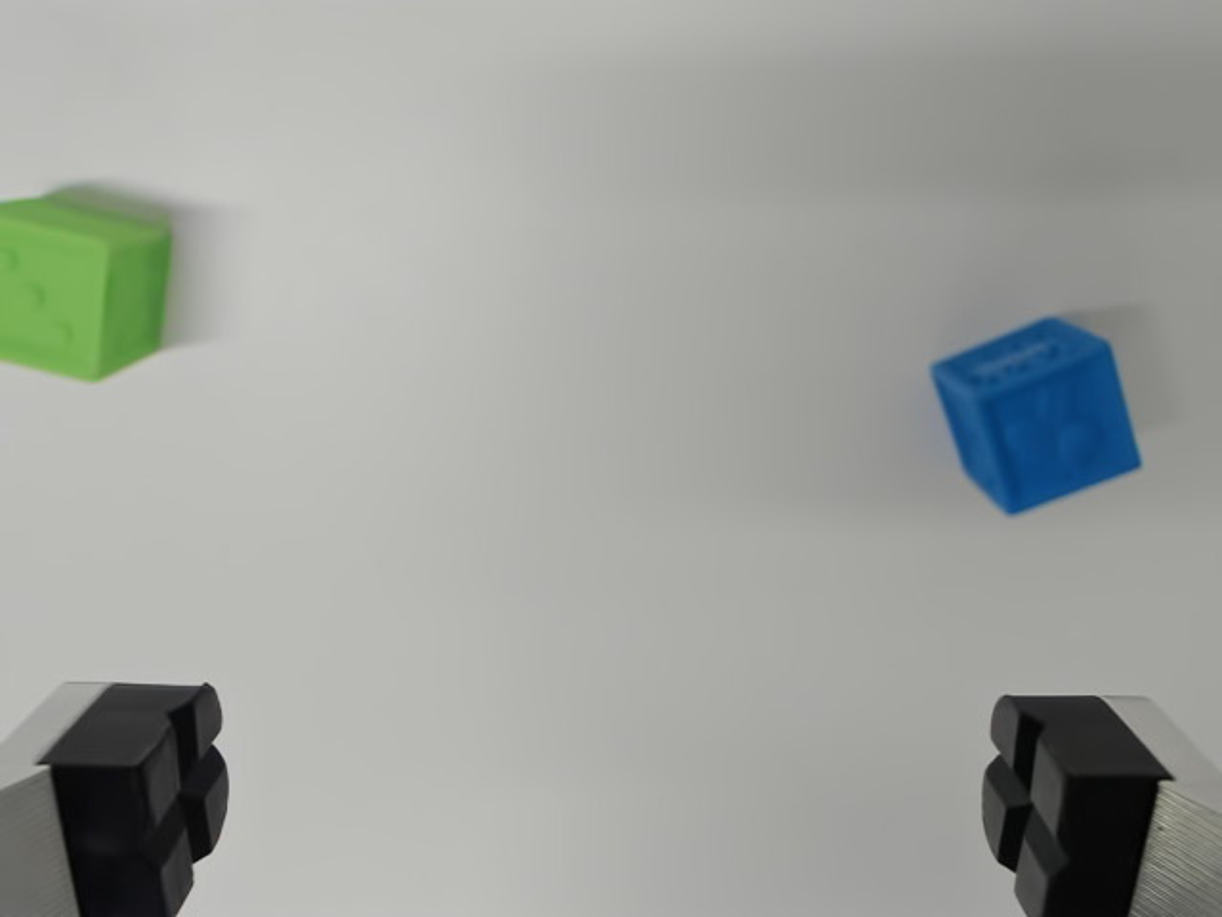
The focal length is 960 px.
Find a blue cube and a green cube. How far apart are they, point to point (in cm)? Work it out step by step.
Blue cube: pixel (1037, 413), depth: about 37.9 cm
Green cube: pixel (77, 287), depth: about 35.6 cm
Difference in the image plane: about 36.4 cm
Depth difference = 37.9 - 35.6 = 2.3 cm
Total distance = sqrt(difference in the image plane^2 + depth difference^2) = sqrt(36.4^2 + 2.3^2) = 36.5 cm
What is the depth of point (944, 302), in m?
0.413
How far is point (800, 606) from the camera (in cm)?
45.8
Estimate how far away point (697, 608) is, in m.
0.457
